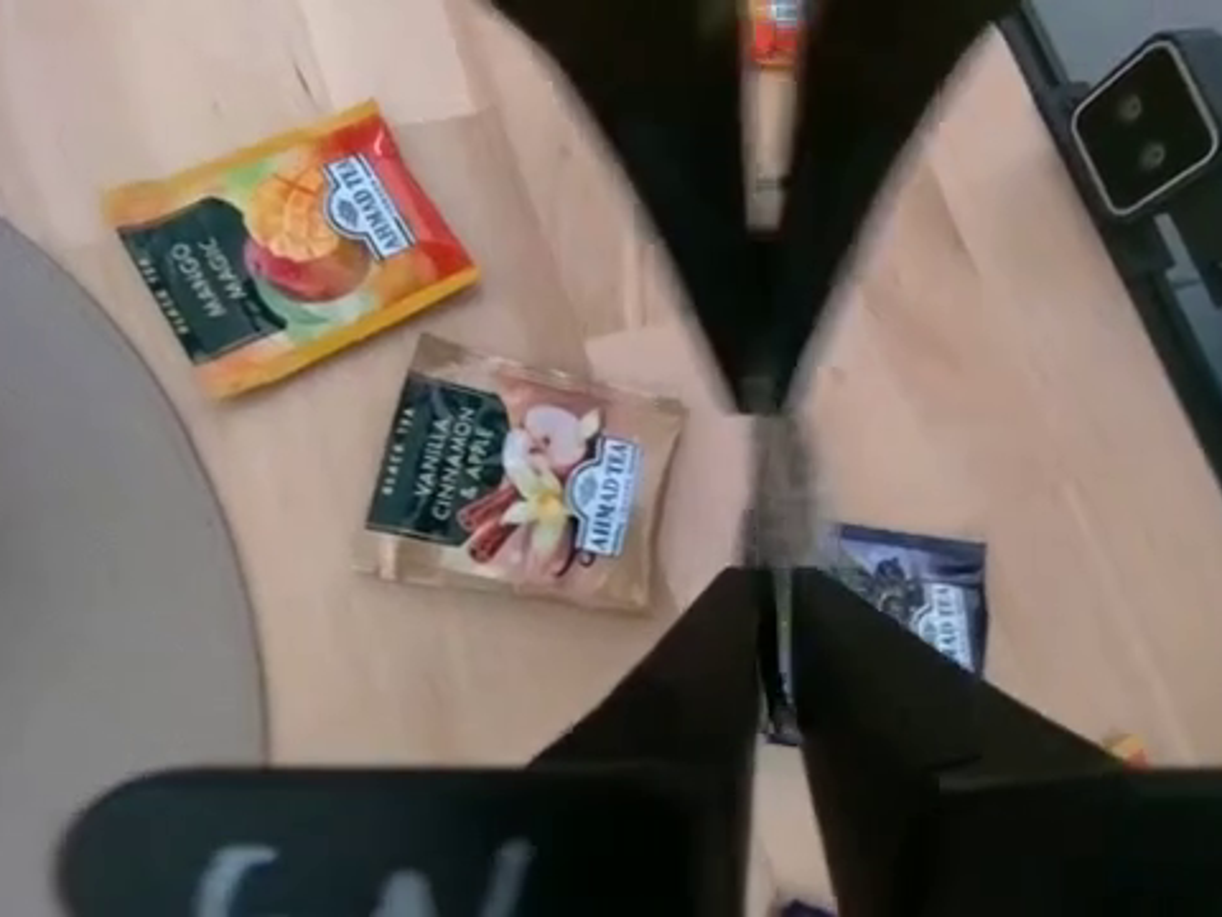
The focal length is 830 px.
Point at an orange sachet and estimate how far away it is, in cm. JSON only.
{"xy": [288, 243], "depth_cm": 22.0}
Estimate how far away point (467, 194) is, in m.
0.240
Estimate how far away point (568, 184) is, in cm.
25.0
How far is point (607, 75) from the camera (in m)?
0.083
